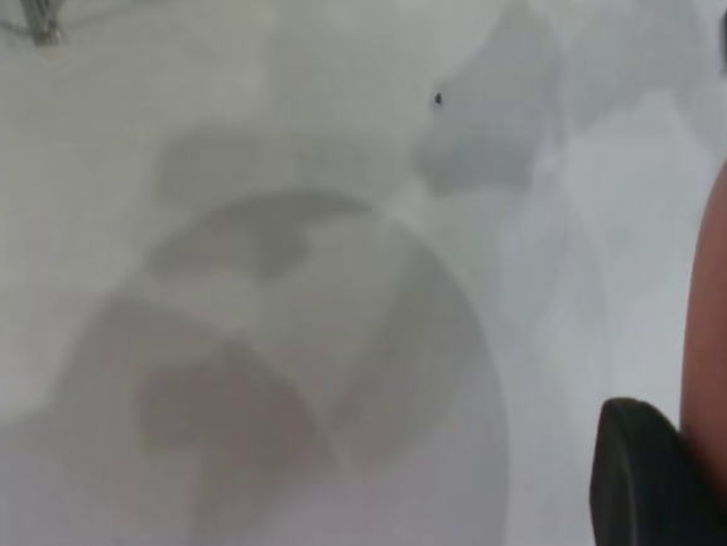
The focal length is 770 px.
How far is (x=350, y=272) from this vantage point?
29.8 centimetres

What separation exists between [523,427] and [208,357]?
162 millimetres

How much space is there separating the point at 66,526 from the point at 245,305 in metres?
0.087

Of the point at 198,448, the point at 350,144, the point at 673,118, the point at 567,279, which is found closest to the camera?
the point at 198,448

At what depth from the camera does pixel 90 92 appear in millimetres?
240

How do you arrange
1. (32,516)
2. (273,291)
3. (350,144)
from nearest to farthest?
1. (32,516)
2. (273,291)
3. (350,144)

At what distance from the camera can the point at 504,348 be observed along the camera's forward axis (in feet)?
1.147

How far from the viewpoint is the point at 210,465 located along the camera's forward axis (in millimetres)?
254

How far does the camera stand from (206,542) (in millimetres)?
251

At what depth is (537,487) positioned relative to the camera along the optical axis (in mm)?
354

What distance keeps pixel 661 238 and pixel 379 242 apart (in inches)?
8.39

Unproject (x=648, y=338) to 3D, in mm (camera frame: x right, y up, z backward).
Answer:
(157, -36, -424)

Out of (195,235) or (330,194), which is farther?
(330,194)

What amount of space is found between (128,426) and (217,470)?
0.114ft

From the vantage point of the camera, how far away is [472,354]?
0.336 m

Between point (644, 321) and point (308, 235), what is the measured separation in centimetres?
22.5

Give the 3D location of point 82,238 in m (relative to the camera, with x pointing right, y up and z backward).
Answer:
(-0.084, 0.010, -0.234)

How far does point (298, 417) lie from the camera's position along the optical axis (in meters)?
0.277

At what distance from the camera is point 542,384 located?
36.4cm

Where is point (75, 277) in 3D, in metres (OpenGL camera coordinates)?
(-0.085, -0.001, -0.232)

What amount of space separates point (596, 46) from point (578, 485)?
231 mm

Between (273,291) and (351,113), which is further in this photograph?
(351,113)
